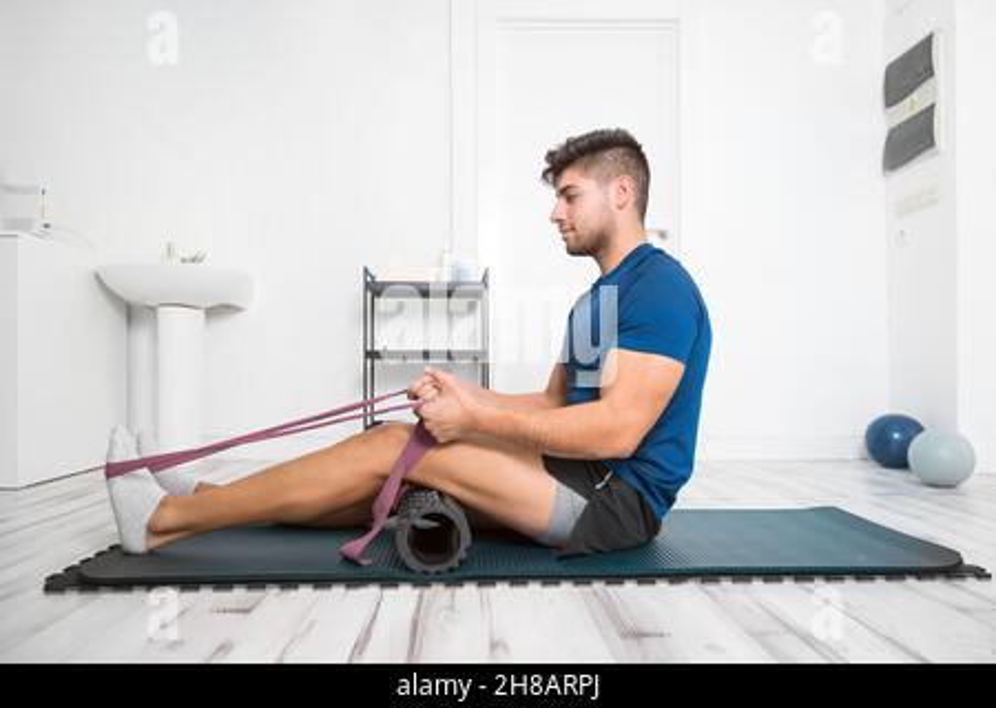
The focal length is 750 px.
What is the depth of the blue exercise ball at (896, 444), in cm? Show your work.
Opposite edges: (865, 430), (924, 430)
True size ≈ 27.3 cm
Size in pixels = 924 - 865 = 59 px
Depth = focal length * true size / size in pixels = 750 * 27.3 / 59 = 347.0 cm
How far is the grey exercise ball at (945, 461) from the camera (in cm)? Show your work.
Opposite edges: (907, 457), (976, 457)
True size ≈ 26.7 cm
Size in pixels = 976 - 907 = 69 px
Depth = focal length * true size / size in pixels = 750 * 26.7 / 69 = 290.2 cm
